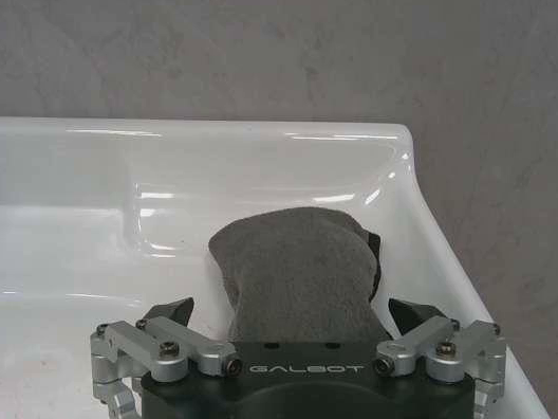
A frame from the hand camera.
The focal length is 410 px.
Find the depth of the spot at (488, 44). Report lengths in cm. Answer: Around 30.5 cm
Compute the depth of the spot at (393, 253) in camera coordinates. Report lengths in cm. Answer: Around 27.3 cm
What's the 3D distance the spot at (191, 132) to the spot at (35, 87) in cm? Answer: Around 12.1 cm
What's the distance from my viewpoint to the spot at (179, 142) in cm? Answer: Around 31.2 cm
